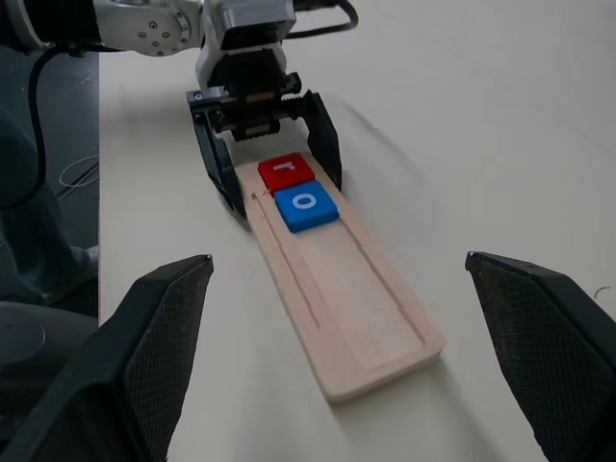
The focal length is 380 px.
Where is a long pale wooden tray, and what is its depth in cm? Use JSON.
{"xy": [364, 329], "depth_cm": 18.8}
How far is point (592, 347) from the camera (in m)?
0.06
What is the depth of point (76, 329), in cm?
36.2
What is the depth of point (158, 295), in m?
0.07
